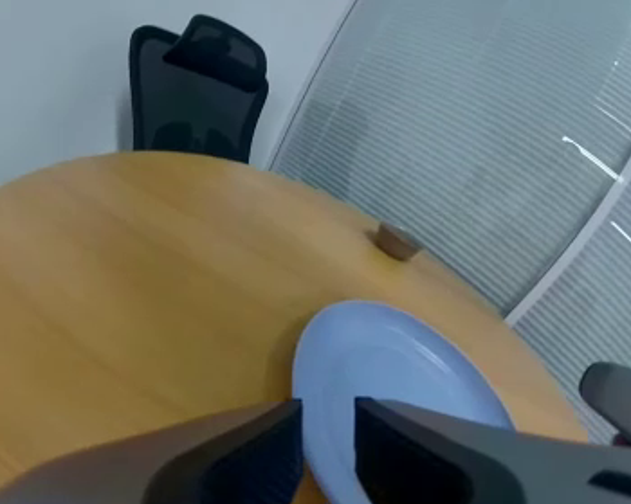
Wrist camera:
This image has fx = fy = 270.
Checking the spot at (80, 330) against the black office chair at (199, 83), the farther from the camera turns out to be the black office chair at (199, 83).
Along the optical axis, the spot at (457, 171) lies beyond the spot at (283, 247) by 38 cm.
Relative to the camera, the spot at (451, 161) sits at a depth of 75 cm.
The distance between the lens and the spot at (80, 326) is 14 cm.
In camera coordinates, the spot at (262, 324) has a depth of 23 cm.
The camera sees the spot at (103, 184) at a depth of 28 cm.
